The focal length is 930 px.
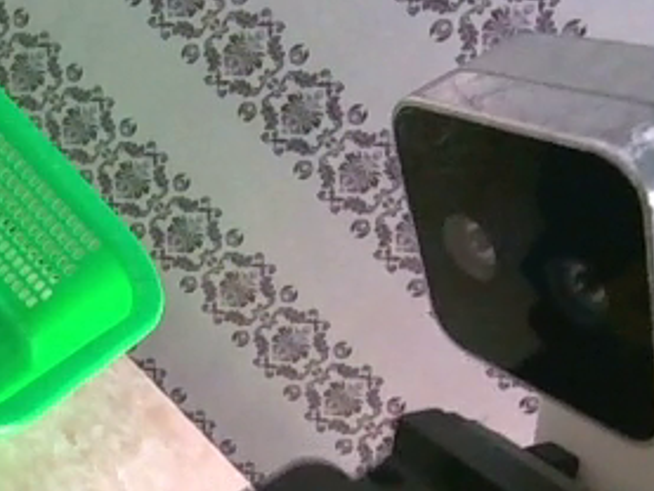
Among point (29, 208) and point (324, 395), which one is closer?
point (29, 208)

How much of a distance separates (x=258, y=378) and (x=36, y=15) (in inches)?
13.05

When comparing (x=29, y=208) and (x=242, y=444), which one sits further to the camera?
(x=242, y=444)

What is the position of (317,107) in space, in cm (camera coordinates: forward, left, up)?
(67.9, 0.9, 9.7)

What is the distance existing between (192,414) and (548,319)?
66.3 cm

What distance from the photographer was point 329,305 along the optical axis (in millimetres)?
714

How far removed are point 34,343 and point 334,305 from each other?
0.232 m

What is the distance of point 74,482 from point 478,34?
389 millimetres

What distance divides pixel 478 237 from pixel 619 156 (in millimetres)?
29

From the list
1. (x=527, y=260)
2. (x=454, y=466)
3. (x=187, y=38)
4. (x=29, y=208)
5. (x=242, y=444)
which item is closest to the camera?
(x=527, y=260)

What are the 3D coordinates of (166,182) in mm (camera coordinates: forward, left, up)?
(718, 125, 48)

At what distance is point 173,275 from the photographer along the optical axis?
73.6 centimetres

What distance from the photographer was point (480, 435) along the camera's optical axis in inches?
6.35

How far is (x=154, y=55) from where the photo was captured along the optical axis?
695 mm

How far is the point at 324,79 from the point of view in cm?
67.3

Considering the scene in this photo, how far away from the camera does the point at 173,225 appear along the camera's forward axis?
0.725 m

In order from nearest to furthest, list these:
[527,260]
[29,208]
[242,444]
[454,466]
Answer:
1. [527,260]
2. [454,466]
3. [29,208]
4. [242,444]

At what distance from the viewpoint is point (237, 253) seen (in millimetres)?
719

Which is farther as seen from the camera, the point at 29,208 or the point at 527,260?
the point at 29,208

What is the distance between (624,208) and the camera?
0.106 m

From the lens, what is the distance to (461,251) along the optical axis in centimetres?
13.5

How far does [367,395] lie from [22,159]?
1.035 ft

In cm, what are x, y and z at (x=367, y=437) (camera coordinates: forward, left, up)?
(73.5, -3.1, -15.2)
